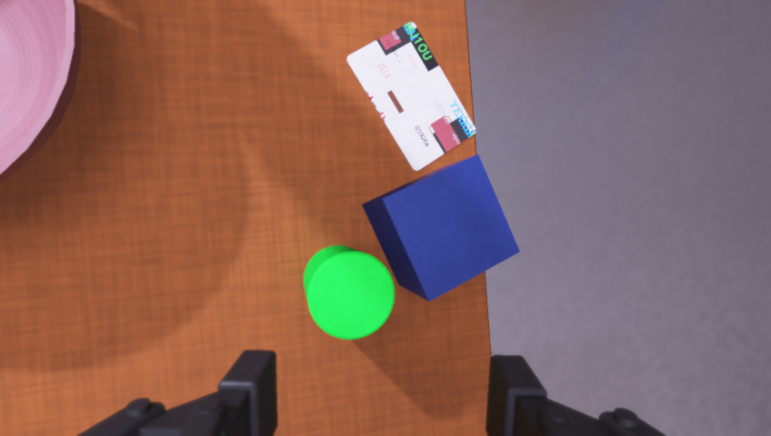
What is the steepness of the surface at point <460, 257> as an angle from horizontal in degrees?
0 degrees
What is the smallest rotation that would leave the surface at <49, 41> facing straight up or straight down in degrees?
37 degrees
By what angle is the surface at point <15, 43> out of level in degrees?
11 degrees
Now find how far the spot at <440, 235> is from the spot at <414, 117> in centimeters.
10 cm
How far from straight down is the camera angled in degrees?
14 degrees
